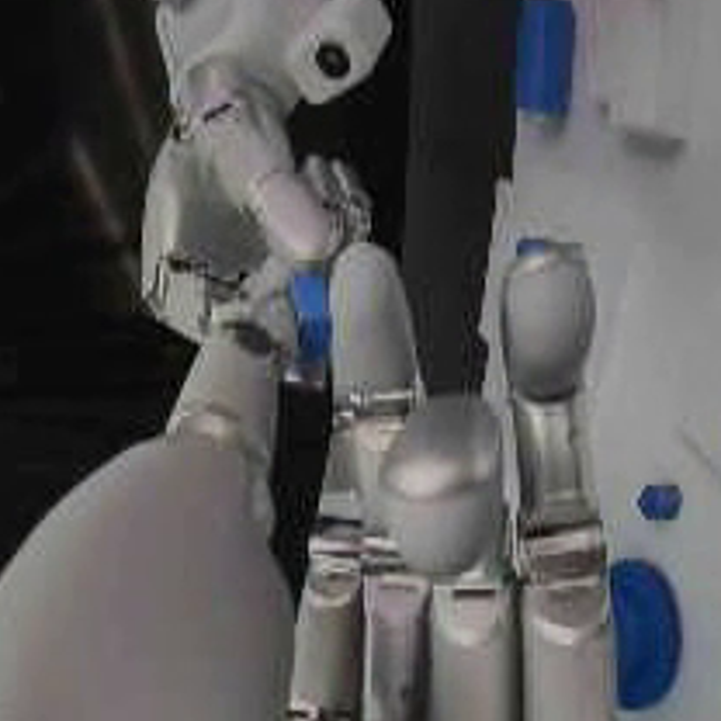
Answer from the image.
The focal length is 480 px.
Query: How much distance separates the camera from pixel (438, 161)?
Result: 22.3 in
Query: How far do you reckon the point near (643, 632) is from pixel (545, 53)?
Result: 10.2 in
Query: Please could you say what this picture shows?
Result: It shows a close-up of pale grey robotic fingers near a small blue item, with a whitish surface bearing blue shapes on the right.
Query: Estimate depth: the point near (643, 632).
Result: 7.3 in
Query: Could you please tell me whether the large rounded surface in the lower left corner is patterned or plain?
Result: It looks plain and smooth, with no visible pattern.
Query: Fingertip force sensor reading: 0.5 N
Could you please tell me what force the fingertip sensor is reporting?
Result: The fingertip sensor is reporting a force of 0.5 N.
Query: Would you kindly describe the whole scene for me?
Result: Pale grey robotic fingers with metallic joints reach up from the bottom of the view, and another pale mechanical hand-like part is at the upper left. A small blue item sits between them, and a whitish surface with several blue shapes is on the right. The background on the left is dark.
